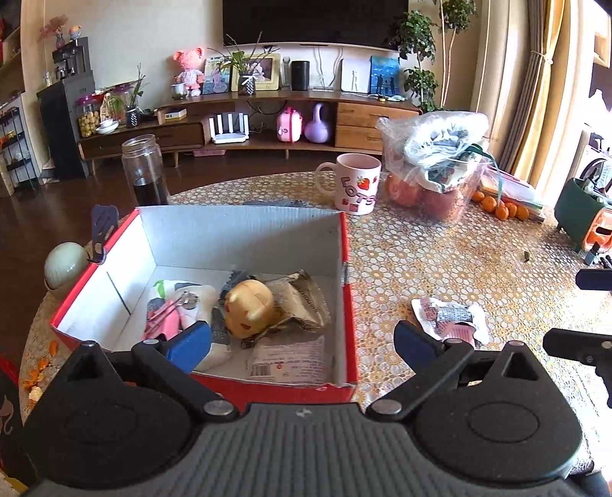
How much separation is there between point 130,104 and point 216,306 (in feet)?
7.04

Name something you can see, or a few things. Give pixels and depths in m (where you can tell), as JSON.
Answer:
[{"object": "red cardboard box", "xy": [346, 306], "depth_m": 0.227}, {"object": "green organiser", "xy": [581, 218]}, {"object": "yellow toy", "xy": [249, 308], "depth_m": 0.256}]

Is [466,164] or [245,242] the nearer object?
[245,242]

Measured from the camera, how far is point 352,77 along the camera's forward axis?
1.65 metres

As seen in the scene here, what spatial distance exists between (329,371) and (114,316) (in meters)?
0.26

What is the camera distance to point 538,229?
1.689ft

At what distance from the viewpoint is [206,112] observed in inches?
65.82

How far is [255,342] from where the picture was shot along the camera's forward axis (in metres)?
0.29

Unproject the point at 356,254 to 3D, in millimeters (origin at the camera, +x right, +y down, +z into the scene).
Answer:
(82, 0, 435)

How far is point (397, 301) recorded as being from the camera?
36.2 centimetres

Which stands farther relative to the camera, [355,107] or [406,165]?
[355,107]

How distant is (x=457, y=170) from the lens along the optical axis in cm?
45.4

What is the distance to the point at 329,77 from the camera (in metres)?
1.68

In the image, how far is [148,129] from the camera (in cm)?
160.5

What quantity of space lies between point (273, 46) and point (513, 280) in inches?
74.99

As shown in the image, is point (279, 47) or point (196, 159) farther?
point (196, 159)

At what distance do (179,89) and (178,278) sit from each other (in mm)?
1807

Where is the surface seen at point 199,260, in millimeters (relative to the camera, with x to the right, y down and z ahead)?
(-145, 7, 386)
